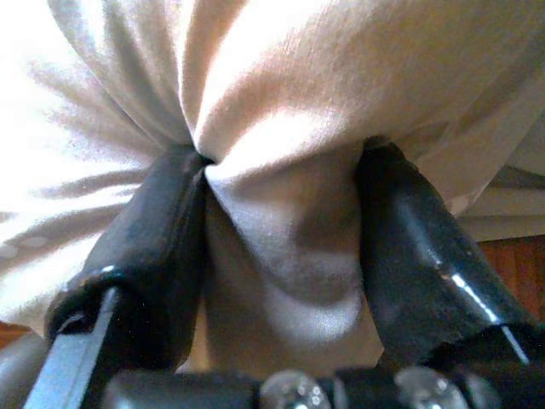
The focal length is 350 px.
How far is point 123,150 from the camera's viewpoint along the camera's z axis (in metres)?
0.087

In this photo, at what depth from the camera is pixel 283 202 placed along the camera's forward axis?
2.54 inches

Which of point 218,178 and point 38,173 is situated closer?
point 218,178

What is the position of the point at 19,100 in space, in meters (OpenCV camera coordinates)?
(-0.066, -0.026, 0.090)

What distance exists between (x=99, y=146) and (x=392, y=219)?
0.241ft

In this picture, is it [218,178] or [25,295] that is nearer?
[218,178]

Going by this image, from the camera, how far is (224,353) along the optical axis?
81 mm

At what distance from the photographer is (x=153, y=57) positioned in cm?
6.8

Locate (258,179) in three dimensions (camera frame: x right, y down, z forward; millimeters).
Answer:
(-2, -4, 62)

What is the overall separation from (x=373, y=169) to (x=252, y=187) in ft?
0.084

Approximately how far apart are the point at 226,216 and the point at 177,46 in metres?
0.034

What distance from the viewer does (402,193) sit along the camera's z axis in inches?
2.48

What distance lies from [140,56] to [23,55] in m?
0.040

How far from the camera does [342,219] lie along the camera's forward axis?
0.072 meters

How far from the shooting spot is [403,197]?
62 millimetres

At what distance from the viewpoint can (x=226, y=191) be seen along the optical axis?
0.219 ft

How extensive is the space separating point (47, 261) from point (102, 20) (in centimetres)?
6.7

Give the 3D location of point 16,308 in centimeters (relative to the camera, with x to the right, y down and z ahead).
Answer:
(-7.1, 3.0, 9.6)

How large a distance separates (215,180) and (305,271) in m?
0.026

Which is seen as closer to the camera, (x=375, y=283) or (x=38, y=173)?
(x=375, y=283)

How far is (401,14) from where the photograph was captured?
51 mm
